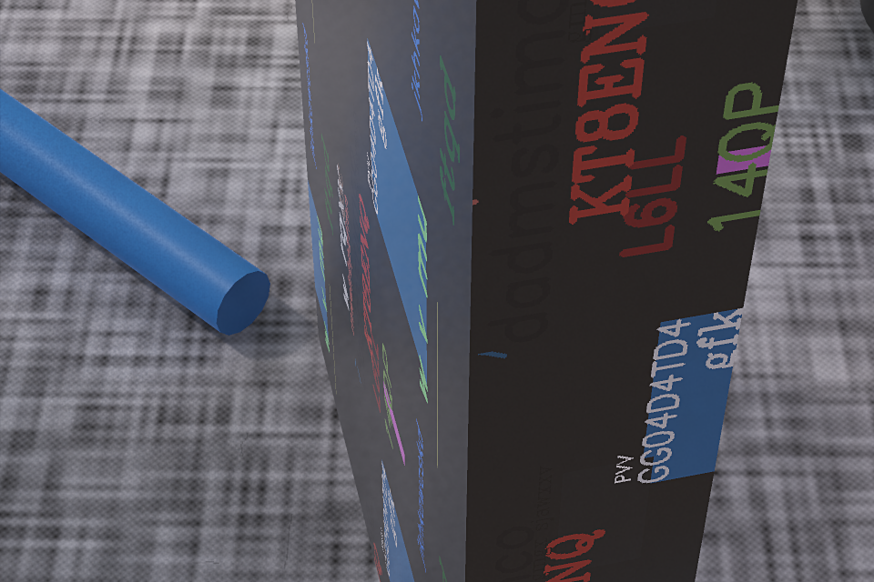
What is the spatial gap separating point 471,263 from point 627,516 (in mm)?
90

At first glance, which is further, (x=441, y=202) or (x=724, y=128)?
(x=441, y=202)

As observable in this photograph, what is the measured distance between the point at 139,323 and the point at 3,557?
0.335 feet

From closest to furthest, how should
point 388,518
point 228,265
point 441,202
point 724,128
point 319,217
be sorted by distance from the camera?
1. point 724,128
2. point 441,202
3. point 388,518
4. point 319,217
5. point 228,265

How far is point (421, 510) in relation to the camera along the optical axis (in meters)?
0.44

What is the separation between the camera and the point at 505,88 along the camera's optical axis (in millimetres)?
293

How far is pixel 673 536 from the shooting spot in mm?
395

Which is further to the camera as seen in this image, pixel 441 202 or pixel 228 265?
pixel 228 265

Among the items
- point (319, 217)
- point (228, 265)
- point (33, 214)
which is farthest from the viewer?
point (33, 214)

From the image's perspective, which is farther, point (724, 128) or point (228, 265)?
point (228, 265)

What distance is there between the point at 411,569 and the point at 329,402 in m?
0.14

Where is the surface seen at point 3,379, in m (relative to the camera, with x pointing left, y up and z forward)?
(0.144, -0.030, 0.622)

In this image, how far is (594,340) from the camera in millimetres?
342

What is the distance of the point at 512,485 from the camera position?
1.210 feet

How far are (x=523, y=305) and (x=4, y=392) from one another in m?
0.33

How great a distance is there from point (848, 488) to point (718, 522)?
4.4 centimetres

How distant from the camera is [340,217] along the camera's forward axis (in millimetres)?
507

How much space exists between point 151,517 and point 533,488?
24.0 cm

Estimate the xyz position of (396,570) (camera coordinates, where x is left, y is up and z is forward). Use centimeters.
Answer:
(1.1, -7.7, 51.6)

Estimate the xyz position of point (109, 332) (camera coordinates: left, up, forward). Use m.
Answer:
(0.111, -0.014, 0.637)

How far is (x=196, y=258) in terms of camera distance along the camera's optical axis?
62.6 centimetres

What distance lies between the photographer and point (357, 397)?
0.54 meters

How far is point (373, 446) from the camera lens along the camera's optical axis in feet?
1.71
